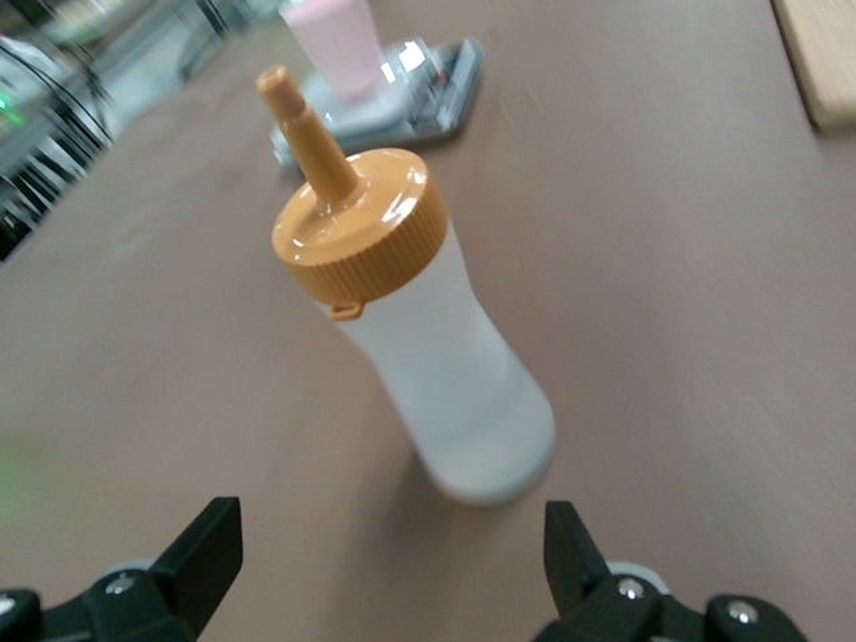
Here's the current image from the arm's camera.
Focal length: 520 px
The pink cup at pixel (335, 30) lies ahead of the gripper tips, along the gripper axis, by 31 centimetres.
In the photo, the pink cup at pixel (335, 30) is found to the left of the gripper.
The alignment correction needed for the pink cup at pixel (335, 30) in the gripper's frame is 7 centimetres left and 28 centimetres up.
